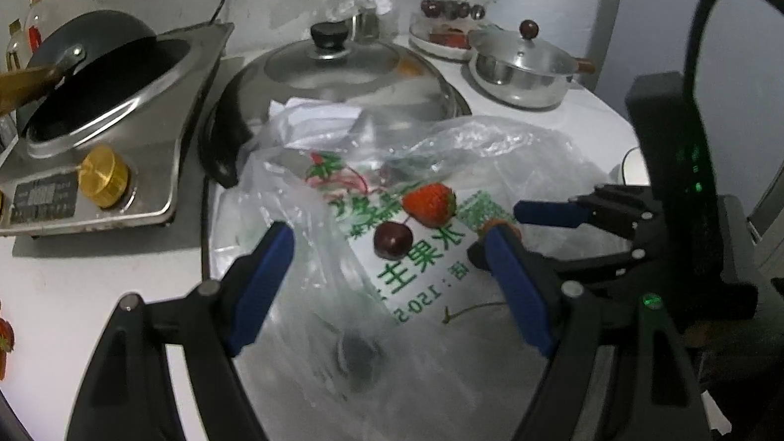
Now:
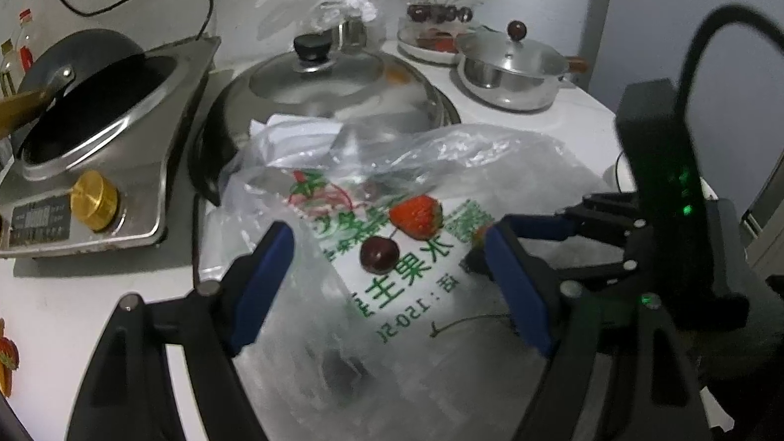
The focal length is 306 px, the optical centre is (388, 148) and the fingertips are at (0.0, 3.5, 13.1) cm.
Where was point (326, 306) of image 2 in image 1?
[342, 287]
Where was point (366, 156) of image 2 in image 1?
[384, 142]
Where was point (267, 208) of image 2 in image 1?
[287, 186]
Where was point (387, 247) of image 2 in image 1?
[401, 233]
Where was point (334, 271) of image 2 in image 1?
[351, 252]
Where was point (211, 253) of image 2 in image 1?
[224, 233]
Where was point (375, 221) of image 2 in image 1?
[388, 208]
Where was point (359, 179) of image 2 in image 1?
[375, 164]
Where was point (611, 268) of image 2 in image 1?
[620, 257]
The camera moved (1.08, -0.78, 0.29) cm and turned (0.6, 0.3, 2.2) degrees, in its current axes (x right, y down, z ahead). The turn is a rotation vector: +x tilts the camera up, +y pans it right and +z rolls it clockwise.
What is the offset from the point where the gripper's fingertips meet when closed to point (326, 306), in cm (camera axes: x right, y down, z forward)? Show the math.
Same point in image 1: (342, 287)
Lens distortion: too large to triangulate
Depth by eye ≈ 13.8 cm
Right of the camera ≈ -3.2 cm
Down from the camera ≈ 8.0 cm
From the fingertips = (right, down, depth) - fingertips = (-3.2, 8.0, 13.8) - (0.0, 3.5, 13.1) = (-3.2, 4.5, 0.7) cm
Between the fingers? no
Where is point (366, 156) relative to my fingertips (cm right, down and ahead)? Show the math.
Same point in image 1: (384, 142)
Lens distortion: small
Without the rotation = (384, 142) rotated by (-0.6, -0.3, -2.2) degrees = (382, 145)
Disparity in x = 382 - 366 = 16 px
Pixels from centre = 382 - 388 = -6 px
Depth = (focal length * move right - pixels from centre * move ahead) / disparity = (306 * 1.08 - (-6) * 0.29) / 16 = (330.48 - (-1.74)) / 16 = 332.22 / 16 = 20.8 cm
Right of the camera = (x - centre x) * depth / focal length = (366 - 388) * 20.8 / 306 = -1.5 cm
Down from the camera = (y - centre y) * depth / focal length = (156 - 148) * 20.8 / 306 = 0.5 cm
From the fingertips = (right, down, depth) - fingertips = (-1.5, 0.5, 20.8) - (0.0, 3.5, 13.1) = (-1.5, -3.0, 7.7) cm
Between the fingers? no
